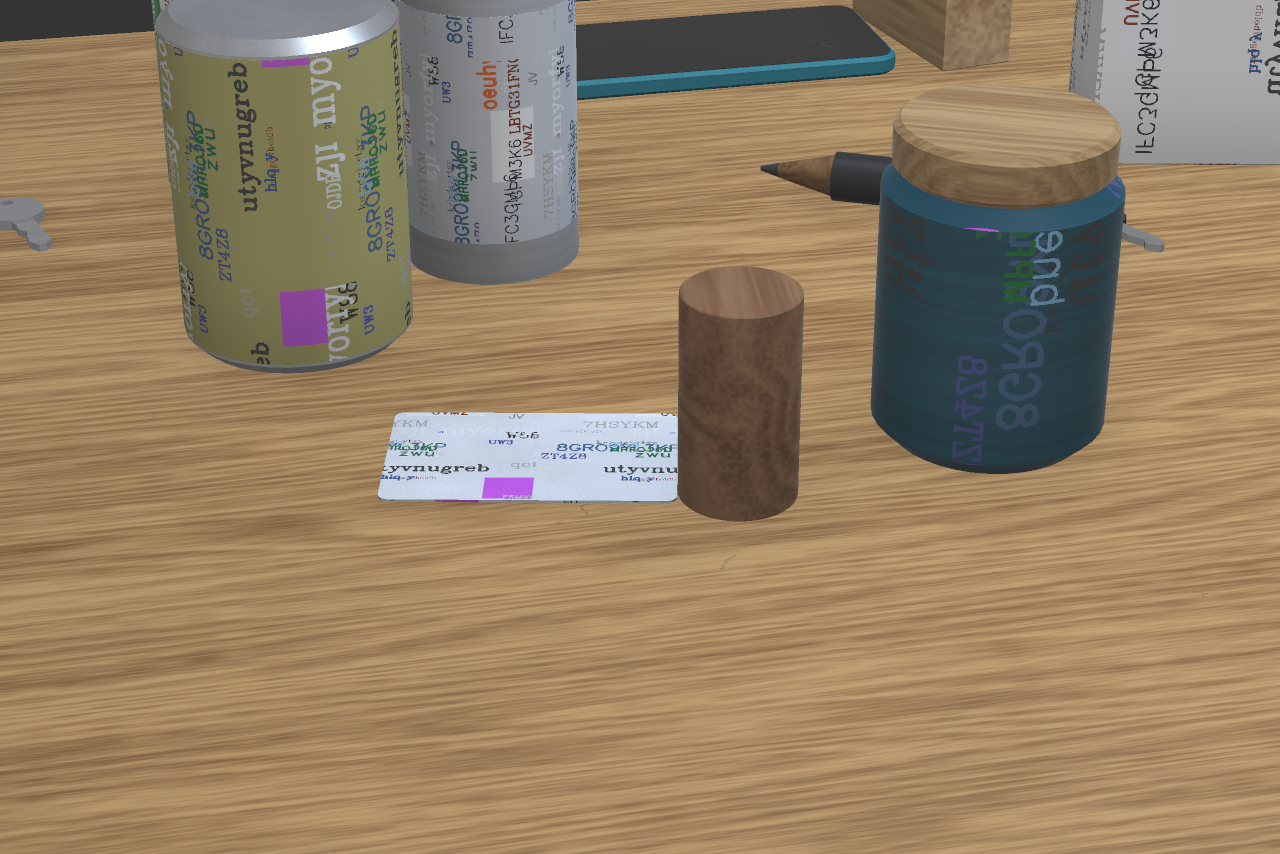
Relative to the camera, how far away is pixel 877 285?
0.732 meters

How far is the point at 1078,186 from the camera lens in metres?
0.690

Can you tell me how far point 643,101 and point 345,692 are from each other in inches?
16.92

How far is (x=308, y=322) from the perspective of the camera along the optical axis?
0.778 metres

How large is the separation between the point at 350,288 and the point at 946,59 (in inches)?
13.81

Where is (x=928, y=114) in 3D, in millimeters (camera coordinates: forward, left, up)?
(713, -82, 89)

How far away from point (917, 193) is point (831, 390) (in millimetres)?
95

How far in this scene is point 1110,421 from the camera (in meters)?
0.759

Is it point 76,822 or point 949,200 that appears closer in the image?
point 76,822

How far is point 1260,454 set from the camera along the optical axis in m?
0.741

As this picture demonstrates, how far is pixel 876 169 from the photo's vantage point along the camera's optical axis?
0.898 metres

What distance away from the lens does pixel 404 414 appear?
0.763 meters

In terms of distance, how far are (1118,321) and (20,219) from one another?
385 millimetres

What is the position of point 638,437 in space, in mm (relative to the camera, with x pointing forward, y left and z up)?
(749, 0, -3)

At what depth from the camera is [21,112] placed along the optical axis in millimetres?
995

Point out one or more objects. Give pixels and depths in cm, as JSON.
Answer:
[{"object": "cylinder", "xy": [739, 392], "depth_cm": 68.7}, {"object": "jar", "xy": [997, 276], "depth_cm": 69.5}]

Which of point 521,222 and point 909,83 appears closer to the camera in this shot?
point 521,222

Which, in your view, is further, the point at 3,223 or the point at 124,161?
the point at 124,161
